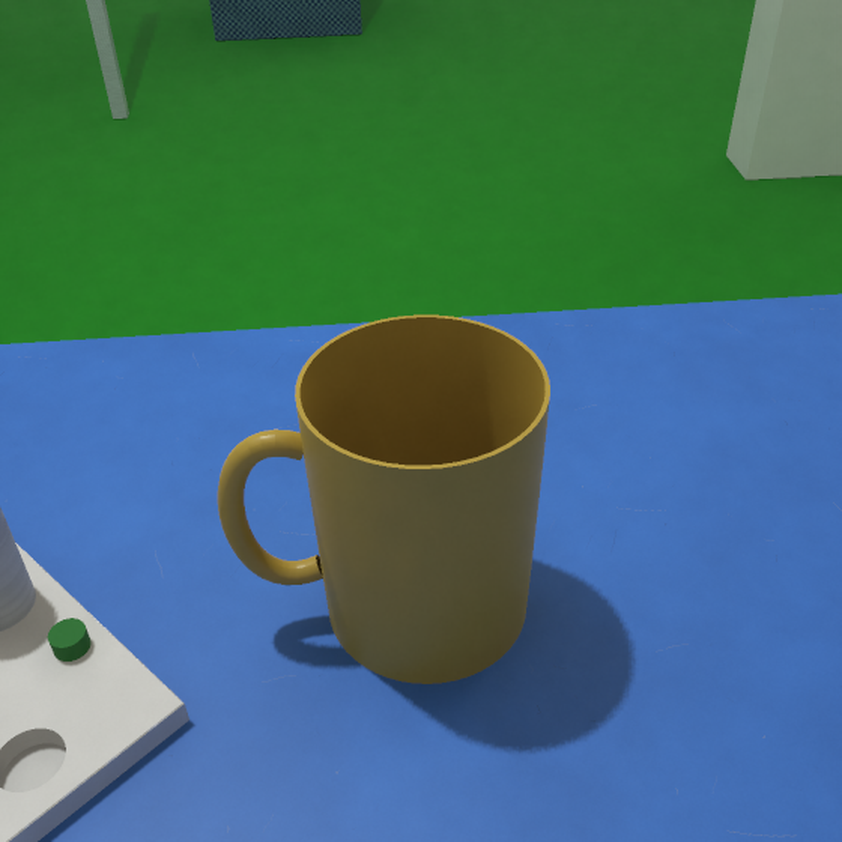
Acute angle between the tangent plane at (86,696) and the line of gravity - 90 deg
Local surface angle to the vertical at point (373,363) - 1 deg
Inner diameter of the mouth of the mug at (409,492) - 0.087 m
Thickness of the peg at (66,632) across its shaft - 0.015 m
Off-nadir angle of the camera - 51 deg
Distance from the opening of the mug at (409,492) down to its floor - 0.114 m
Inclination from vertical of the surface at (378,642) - 1 deg
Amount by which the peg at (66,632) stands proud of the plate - 0.009 m
